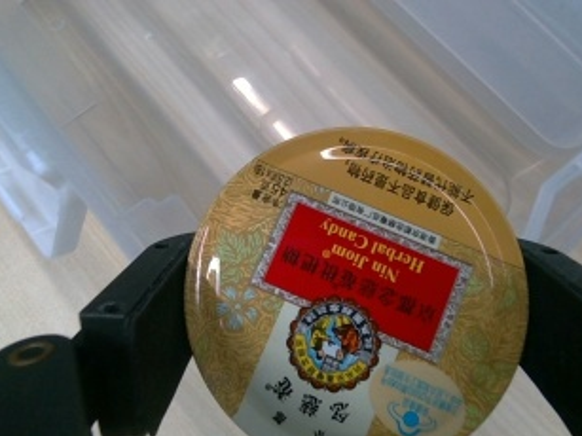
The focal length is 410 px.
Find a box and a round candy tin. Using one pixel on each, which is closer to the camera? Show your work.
Box: at (135, 95), depth ≈ 25.3 cm
Round candy tin: at (355, 308), depth ≈ 7.8 cm
Comparison: 7.8 < 25.3
Closer to the camera: round candy tin
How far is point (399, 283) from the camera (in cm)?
7.8
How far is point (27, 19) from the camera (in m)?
0.263
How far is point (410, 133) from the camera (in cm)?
25.6
